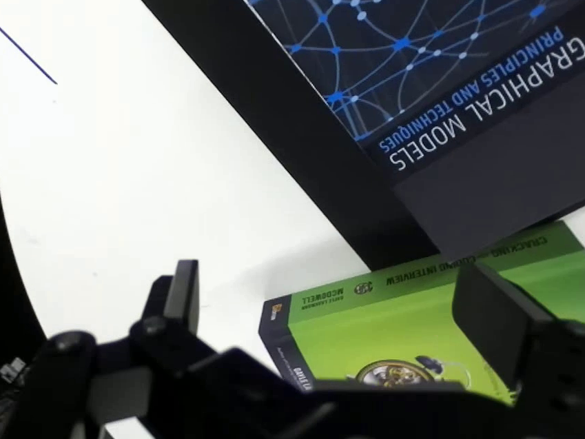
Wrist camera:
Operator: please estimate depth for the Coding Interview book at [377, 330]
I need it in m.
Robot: about 0.397 m
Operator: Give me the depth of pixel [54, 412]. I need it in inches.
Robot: about 3.2 in
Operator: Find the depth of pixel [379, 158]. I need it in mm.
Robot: about 281 mm
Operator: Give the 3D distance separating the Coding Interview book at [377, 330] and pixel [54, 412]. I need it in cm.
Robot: about 33.9 cm
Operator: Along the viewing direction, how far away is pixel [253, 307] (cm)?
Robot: about 46.0 cm
